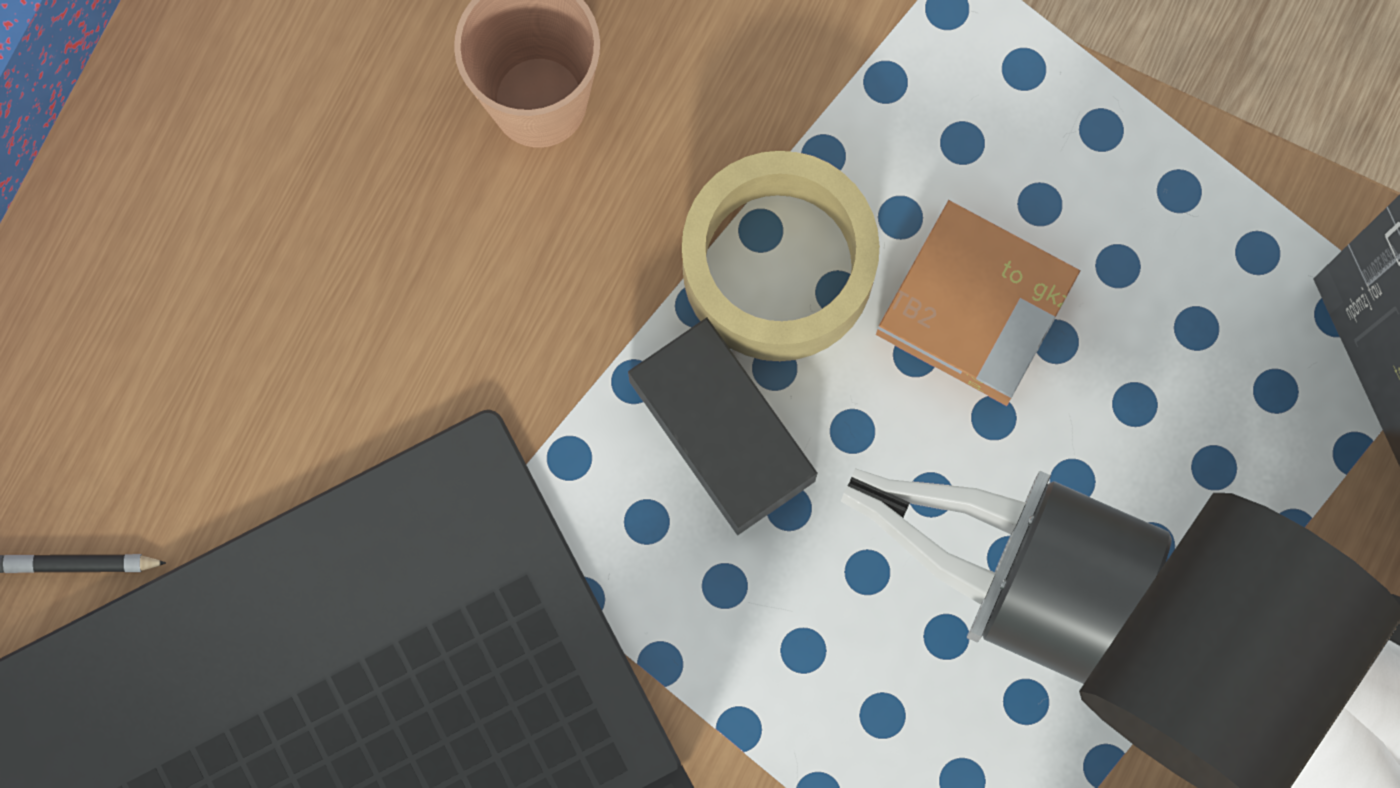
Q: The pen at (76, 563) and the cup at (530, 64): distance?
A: 35 centimetres
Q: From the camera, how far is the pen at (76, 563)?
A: 146 centimetres
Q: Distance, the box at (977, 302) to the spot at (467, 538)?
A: 29 centimetres
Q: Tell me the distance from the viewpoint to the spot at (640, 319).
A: 149 centimetres
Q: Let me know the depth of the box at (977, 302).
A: 146 centimetres
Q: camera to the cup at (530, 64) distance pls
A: 151 centimetres
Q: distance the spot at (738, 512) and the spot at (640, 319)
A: 12 centimetres
